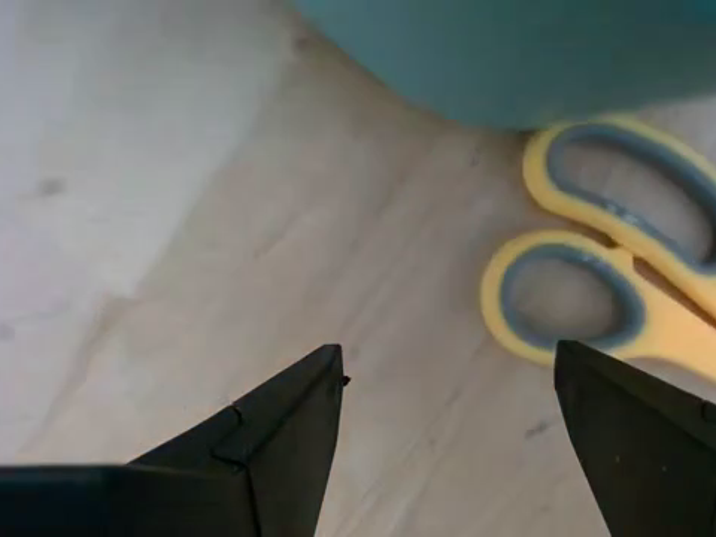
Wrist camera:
Query: Distance of the surface at (291,54) relative to the surface at (570,373)?
A: 0.113 m
B: 0.054 m
Result: A
Query: Report the depth value at the surface at (600,252).
A: 0.131 m
B: 0.250 m
C: 0.478 m
Result: A
Query: Need the farther of the surface at (563,376) and the surface at (255,339) from the camera.
A: the surface at (255,339)
B: the surface at (563,376)
Result: A
